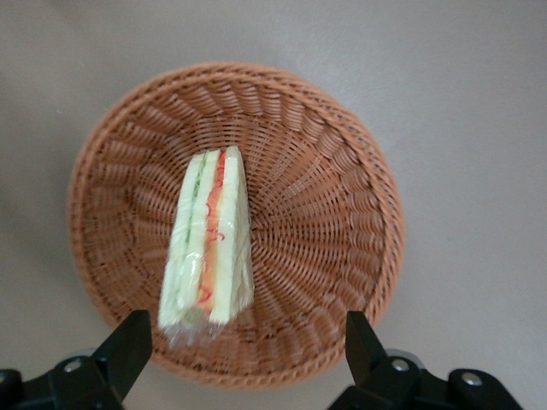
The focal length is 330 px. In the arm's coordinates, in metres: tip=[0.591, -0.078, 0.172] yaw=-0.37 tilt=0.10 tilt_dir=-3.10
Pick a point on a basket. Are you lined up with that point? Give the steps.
Basket: at (295, 226)
Where the gripper would land: (277, 229)
Error right in the picture ≈ 0.018 m
Error up in the picture ≈ 0.003 m
Picture right, in the arm's axes = (cos(yaw), sin(yaw)) = (cos(-0.37), sin(-0.37)) = (0.932, -0.362)
Picture up, in the arm's axes = (-sin(yaw), cos(yaw)) = (0.362, 0.932)
Move = error right * picture right + error up * picture up = 0.018 * (0.932, -0.362) + 0.003 * (0.362, 0.932) = (0.018, -0.004) m
New position = tip + move = (0.591, -0.078) + (0.018, -0.004) = (0.609, -0.082) m
Distance to move = sqrt(0.018^2 + (-0.004)^2) = 0.018 m
Lined up (within 0.02 m)? 0.018 < 0.02, so yes
